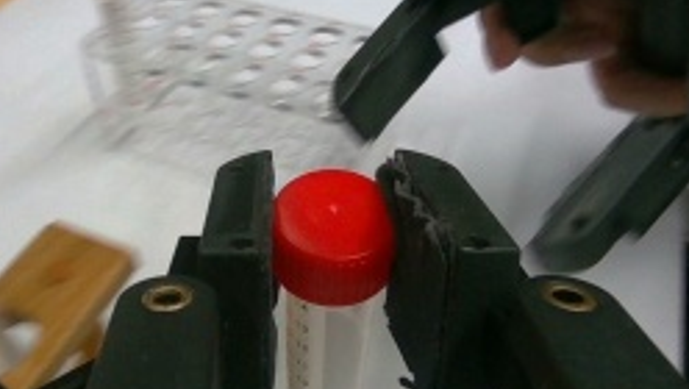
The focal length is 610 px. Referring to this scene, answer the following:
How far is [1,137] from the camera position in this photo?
0.352 metres

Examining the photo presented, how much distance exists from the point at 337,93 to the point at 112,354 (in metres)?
0.132

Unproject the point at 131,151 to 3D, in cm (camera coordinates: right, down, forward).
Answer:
(-12.7, -2.6, 34.9)

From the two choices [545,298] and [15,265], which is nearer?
[545,298]

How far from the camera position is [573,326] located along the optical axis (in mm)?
68

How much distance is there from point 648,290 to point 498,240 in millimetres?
261

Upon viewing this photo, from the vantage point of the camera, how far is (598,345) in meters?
0.065

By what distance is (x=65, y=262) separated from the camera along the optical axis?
0.188 m

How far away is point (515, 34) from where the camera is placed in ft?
0.631

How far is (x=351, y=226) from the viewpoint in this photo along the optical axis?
0.087 metres

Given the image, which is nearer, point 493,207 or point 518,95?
point 493,207

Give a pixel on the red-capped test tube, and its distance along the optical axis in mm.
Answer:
[326,307], 88 mm

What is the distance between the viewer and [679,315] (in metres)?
0.292

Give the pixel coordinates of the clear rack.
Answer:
[243,59]

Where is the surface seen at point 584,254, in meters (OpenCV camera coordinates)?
(0.055, 0.014, 0.146)

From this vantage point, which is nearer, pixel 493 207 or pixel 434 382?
pixel 434 382

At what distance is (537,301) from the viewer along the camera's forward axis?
0.235 feet

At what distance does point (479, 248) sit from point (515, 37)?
5.43 inches

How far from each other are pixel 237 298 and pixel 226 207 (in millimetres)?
15
